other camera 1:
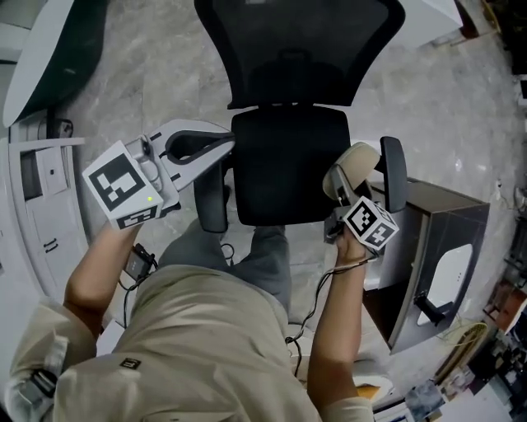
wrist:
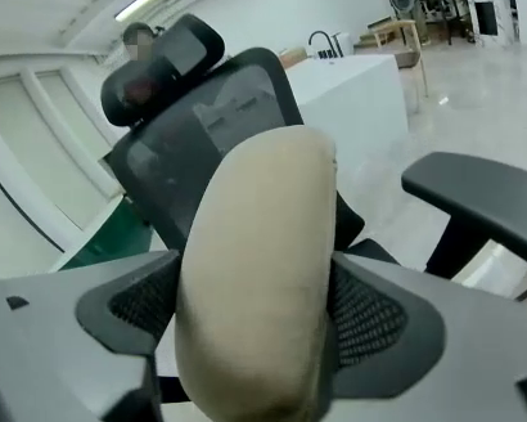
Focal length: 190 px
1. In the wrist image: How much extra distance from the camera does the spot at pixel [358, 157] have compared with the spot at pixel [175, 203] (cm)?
Roughly 72 cm.
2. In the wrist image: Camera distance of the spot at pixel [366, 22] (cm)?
Roughly 302 cm.
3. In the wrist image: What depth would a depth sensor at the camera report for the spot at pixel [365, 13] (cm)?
Roughly 286 cm.
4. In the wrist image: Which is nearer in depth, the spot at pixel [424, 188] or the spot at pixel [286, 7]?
The spot at pixel [424, 188].
